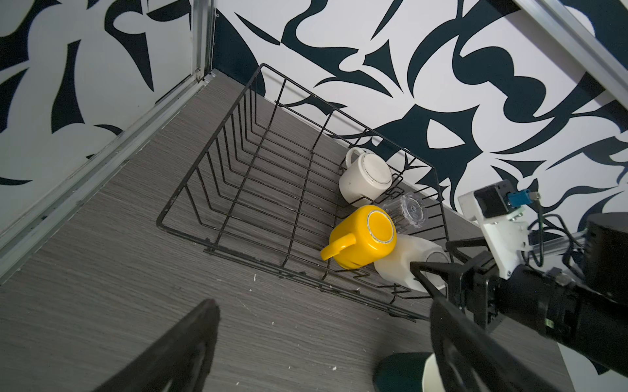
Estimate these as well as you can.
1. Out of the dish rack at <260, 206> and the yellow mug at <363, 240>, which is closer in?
yellow mug
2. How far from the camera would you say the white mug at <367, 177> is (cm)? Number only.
41.3
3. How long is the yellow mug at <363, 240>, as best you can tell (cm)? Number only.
11.4
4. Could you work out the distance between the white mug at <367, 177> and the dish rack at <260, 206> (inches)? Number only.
8.0
